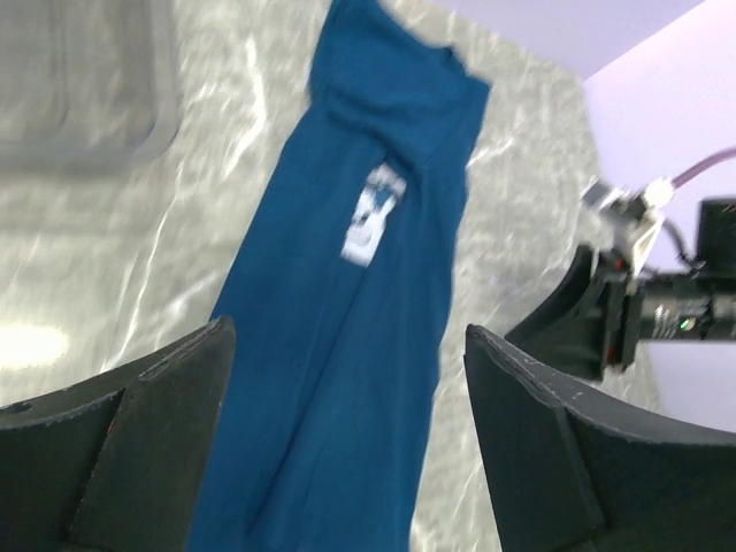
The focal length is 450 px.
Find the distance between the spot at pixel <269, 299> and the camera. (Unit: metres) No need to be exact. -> Approximately 0.38 m
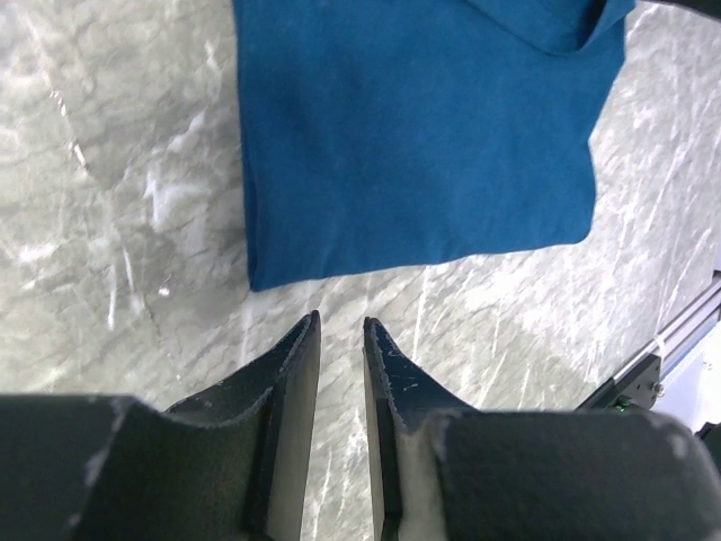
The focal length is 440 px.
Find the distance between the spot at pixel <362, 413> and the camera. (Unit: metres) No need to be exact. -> Approximately 0.25 m
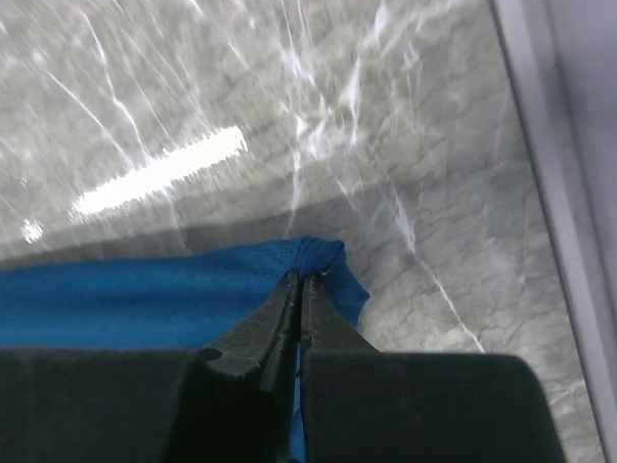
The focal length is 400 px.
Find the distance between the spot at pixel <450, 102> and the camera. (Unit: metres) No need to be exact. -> Approximately 0.17 m
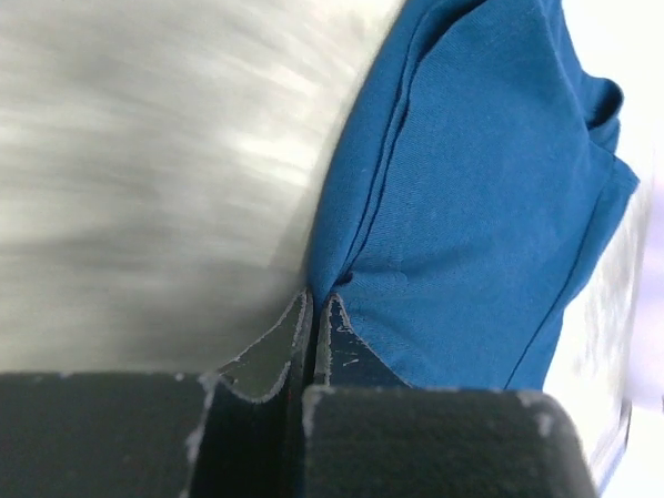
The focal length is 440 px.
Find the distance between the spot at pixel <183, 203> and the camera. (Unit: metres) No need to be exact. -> Approximately 0.11 m
